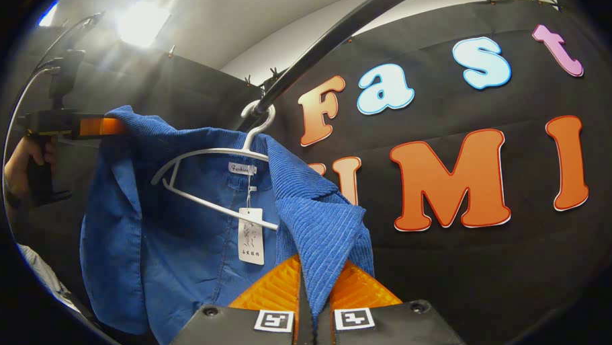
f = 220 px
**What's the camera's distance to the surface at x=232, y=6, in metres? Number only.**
1.520

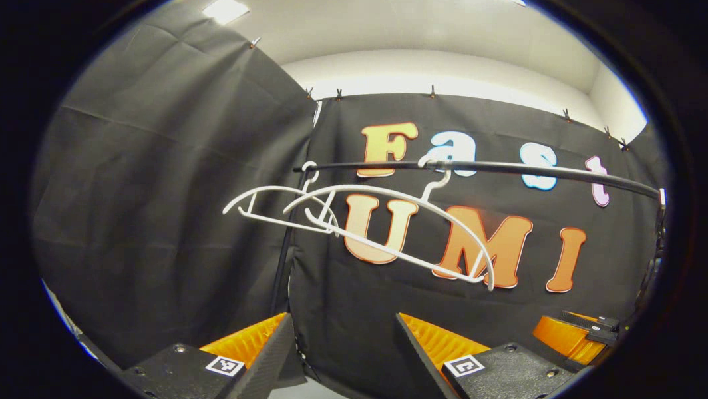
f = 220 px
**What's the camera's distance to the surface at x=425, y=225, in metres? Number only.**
0.768

